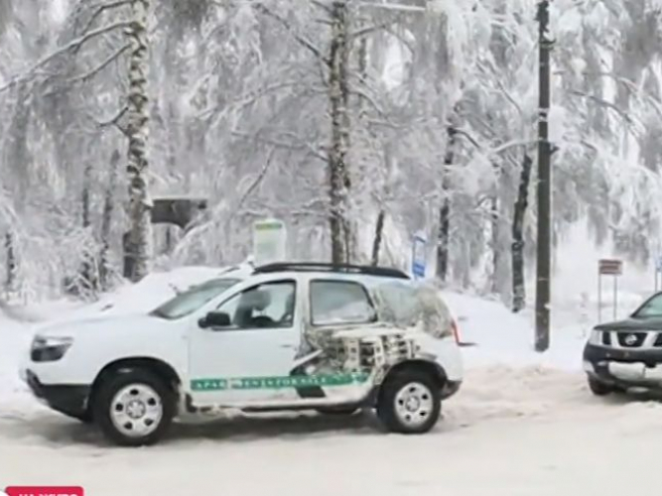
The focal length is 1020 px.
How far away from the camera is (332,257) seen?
19.4 m

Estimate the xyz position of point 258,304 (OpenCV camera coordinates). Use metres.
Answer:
(-0.71, 0.55, 10.01)

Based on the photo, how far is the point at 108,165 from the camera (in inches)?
977

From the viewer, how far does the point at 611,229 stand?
26.6 meters

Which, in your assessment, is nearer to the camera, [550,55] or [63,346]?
[63,346]

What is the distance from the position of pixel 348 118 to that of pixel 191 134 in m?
4.36

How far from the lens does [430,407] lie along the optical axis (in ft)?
33.9

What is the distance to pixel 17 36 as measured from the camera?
23170mm

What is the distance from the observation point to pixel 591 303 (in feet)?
103

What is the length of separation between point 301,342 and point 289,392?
49 centimetres

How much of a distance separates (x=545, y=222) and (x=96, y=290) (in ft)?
34.6

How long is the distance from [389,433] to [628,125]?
53.7 feet

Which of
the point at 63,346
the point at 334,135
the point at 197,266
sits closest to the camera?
the point at 63,346

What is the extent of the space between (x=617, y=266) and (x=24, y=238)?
43.1ft

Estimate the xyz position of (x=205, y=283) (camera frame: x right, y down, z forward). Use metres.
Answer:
(-1.31, 0.37, 10.67)

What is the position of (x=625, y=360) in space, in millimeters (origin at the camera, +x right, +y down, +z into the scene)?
(3537, 1352, 12159)

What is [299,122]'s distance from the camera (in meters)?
20.2

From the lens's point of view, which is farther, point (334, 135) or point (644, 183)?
point (644, 183)

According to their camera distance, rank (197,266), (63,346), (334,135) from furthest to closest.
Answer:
(197,266) → (334,135) → (63,346)

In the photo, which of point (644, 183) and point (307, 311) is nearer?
point (307, 311)

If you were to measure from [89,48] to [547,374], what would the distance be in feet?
37.8

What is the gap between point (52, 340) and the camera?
9.40 metres

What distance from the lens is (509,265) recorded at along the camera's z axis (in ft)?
97.2
